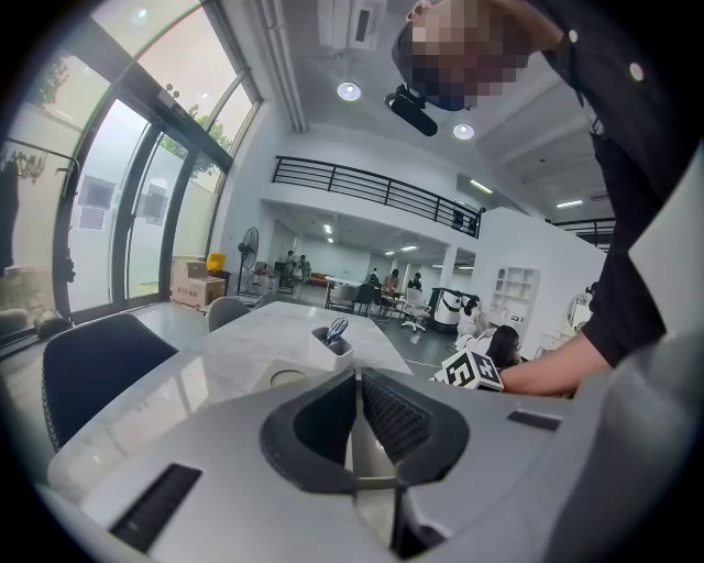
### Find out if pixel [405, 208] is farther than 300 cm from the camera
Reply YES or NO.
YES

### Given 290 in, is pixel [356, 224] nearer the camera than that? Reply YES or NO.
YES

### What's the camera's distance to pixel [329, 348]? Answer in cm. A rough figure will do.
That's 48 cm.

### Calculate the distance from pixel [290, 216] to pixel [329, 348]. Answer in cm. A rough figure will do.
Around 533 cm, point to point.

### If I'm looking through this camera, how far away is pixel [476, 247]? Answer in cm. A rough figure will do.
It's 399 cm away.

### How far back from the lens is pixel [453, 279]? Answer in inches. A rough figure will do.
It's roughly 241 in from the lens.

